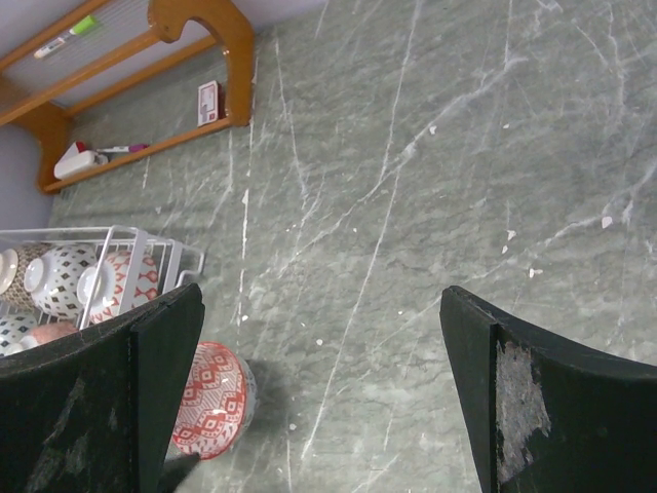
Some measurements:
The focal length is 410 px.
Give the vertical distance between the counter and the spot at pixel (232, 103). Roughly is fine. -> Its height is 4cm.
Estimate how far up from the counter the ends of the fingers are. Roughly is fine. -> The drop is 27cm.
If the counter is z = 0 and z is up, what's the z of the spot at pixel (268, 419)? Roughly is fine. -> It's 0cm up.
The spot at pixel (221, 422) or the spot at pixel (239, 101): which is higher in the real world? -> It's the spot at pixel (221, 422).
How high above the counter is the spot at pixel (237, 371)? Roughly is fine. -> It's 6cm up.
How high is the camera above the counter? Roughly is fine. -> It's 40cm up.
